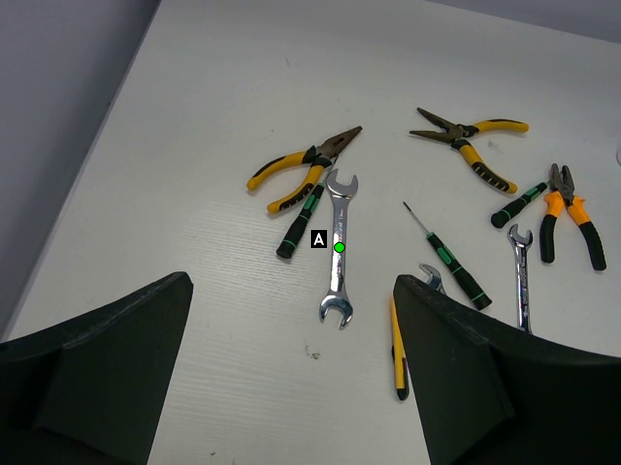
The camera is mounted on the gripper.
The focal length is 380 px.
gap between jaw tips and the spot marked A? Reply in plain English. The spot marked A lies roughly 10.5 inches from the fingertips.
